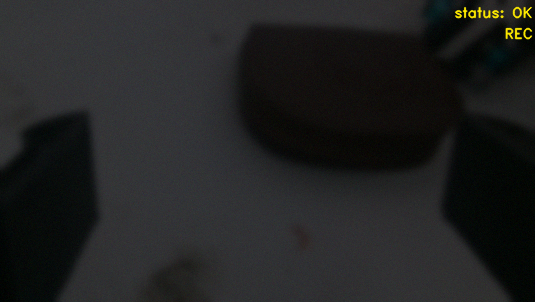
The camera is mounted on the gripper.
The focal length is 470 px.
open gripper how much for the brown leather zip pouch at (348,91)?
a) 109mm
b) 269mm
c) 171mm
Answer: a
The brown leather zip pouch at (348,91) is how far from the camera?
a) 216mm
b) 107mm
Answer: a
